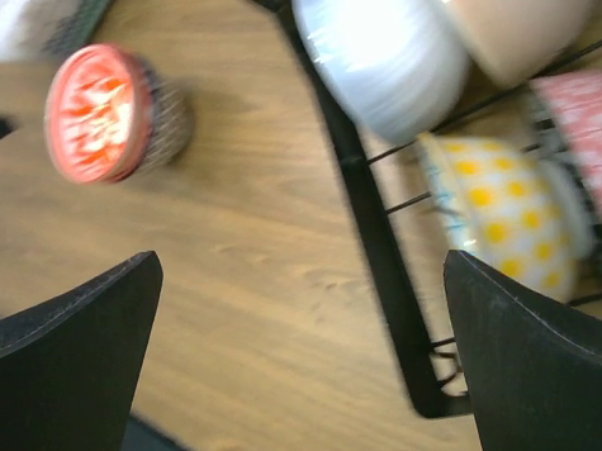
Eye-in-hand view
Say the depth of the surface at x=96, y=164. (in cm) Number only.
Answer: 43.9
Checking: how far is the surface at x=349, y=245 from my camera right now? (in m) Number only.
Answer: 0.375
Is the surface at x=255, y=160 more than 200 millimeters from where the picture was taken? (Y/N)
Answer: Y
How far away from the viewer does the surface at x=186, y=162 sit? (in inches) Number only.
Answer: 18.9
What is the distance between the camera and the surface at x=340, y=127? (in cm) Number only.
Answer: 30.7
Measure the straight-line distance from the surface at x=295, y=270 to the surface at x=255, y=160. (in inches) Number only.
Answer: 4.0
